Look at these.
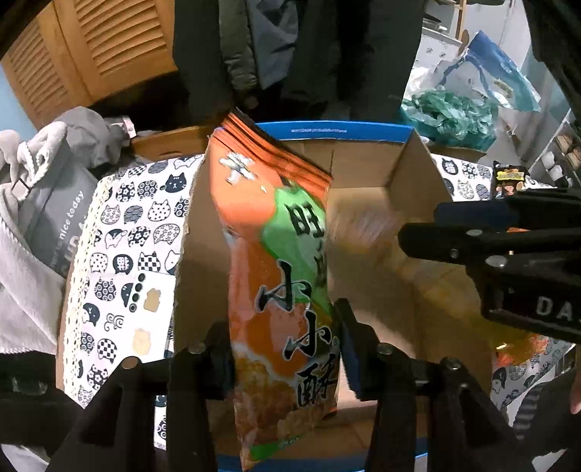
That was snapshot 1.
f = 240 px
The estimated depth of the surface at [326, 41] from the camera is 39 centimeters.
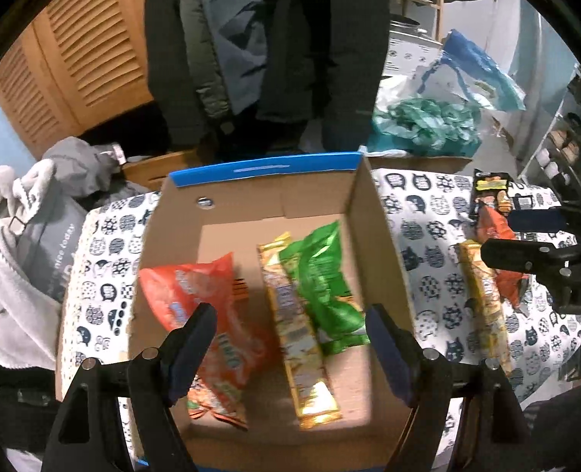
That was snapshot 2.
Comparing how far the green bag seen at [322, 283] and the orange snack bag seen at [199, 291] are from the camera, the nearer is the orange snack bag.
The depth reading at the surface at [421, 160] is 48 centimeters.
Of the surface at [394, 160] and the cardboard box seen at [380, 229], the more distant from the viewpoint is the surface at [394, 160].
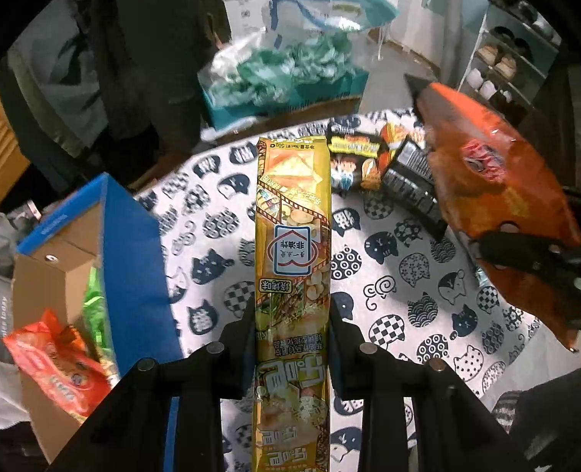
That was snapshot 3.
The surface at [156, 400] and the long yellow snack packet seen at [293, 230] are 9 centimeters apart.
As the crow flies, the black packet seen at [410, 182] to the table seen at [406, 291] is 12 centimeters.
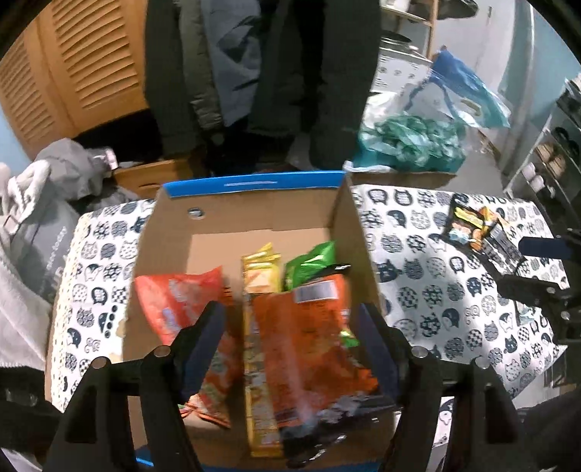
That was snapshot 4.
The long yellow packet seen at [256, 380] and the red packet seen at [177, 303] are 10 centimeters apart.
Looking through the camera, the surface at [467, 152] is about 46 centimeters away.
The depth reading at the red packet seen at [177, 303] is 18 centimeters.
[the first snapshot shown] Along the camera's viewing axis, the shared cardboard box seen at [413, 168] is 23 centimeters out.
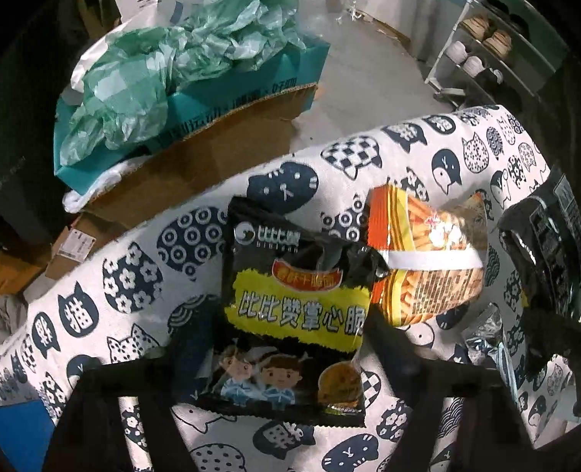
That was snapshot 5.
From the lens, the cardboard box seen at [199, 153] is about 25 centimeters away.
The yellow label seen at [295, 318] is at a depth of 9 centimeters.
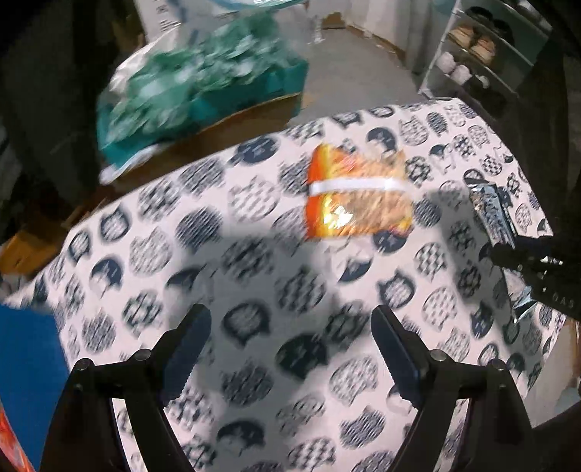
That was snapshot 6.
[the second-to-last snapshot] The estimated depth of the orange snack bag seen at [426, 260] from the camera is 11 centimeters.
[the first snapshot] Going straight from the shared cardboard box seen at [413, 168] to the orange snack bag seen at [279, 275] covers 23 centimeters.
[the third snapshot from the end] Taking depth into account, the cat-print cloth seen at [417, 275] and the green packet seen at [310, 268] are 18 centimeters apart.
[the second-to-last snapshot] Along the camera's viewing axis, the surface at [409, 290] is 11 centimeters out.
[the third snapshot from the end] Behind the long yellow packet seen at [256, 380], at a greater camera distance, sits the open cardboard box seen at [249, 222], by 14 centimeters.
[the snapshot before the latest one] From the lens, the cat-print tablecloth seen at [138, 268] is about 11 centimeters away.
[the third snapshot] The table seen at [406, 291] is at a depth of 23 centimeters.
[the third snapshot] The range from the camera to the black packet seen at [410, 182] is 25 centimeters.
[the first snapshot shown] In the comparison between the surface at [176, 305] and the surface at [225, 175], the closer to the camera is the surface at [225, 175].
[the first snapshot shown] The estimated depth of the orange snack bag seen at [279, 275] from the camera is 8 centimeters.
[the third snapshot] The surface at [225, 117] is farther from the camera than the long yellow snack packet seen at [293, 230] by 26 centimeters.
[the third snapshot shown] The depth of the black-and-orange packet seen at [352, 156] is 26 centimeters.
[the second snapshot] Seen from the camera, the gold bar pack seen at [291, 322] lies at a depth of 23 centimeters.
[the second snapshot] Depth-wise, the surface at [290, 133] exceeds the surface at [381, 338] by 61 centimeters.
